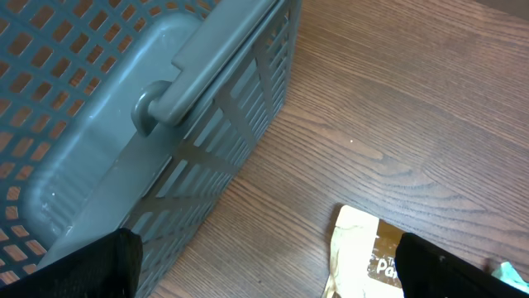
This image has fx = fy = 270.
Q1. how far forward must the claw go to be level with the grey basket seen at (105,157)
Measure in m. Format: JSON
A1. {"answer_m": 0.259}

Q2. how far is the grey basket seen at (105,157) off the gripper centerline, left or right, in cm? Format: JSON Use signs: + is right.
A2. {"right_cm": -22.4}

